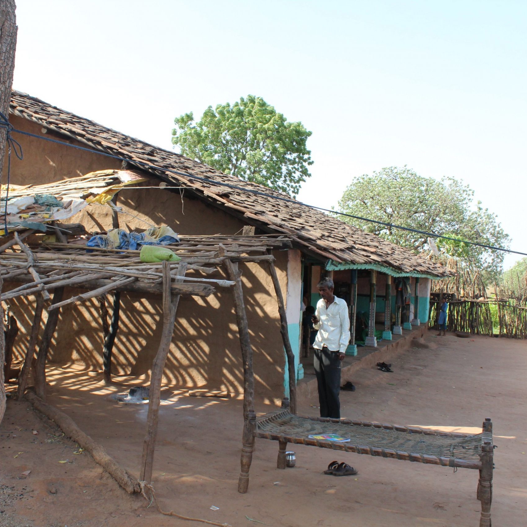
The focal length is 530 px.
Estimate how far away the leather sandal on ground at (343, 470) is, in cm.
539.1
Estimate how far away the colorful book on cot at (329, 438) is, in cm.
468.8
